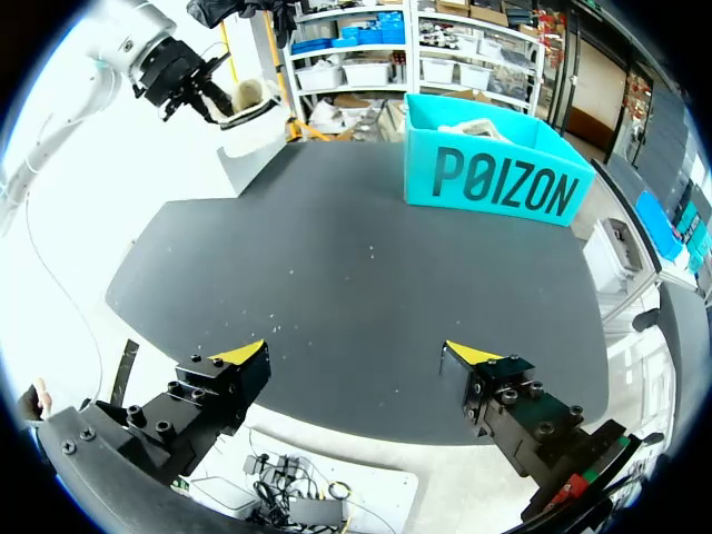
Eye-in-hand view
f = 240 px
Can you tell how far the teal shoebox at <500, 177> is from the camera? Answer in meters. 0.339 meters
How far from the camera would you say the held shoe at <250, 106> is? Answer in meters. 0.260 meters
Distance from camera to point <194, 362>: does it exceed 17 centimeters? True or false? false
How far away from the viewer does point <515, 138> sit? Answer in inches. 18.7 inches
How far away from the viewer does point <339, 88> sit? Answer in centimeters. 177.1 centimeters
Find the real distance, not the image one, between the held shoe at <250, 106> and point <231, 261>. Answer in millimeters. 272 millimeters
